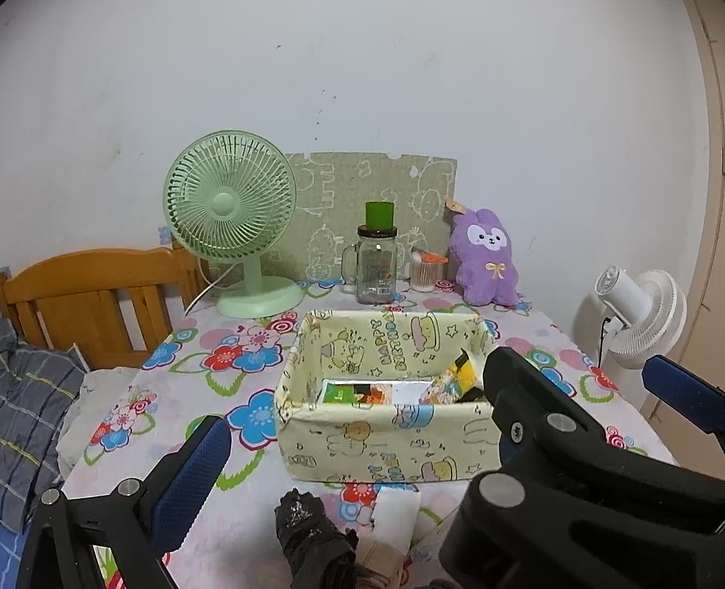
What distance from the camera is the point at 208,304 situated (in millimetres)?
602

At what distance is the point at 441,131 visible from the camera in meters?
0.621

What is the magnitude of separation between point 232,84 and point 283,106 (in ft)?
0.424

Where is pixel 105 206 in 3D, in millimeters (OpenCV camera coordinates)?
(-637, -239, 602)

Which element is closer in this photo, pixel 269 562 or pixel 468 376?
pixel 269 562

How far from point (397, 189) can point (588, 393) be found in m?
0.530

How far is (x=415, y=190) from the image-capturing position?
67.0 cm

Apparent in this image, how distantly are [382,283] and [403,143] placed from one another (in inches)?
12.09

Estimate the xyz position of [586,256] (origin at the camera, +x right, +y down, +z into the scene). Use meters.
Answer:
(0.621, -0.120, 0.746)

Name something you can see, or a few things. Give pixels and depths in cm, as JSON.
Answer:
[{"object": "yellow fabric storage box", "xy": [387, 442], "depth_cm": 22.2}, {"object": "cotton-swab pot", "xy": [423, 273], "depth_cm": 65.4}, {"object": "purple plush toy", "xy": [484, 258], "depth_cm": 60.4}, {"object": "green lid", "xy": [380, 215], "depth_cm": 55.7}, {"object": "wooden headboard", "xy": [91, 301], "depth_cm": 65.6}, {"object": "white tissue pack", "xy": [395, 519], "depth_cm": 19.8}]

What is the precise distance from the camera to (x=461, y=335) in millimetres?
350

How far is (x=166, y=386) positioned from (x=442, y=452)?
0.352 meters

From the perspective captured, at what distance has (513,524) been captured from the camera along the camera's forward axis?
1.45 inches

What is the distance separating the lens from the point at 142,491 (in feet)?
0.195

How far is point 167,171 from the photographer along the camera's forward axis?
0.600 metres

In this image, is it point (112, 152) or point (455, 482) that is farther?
point (112, 152)

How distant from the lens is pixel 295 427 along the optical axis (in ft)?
0.695
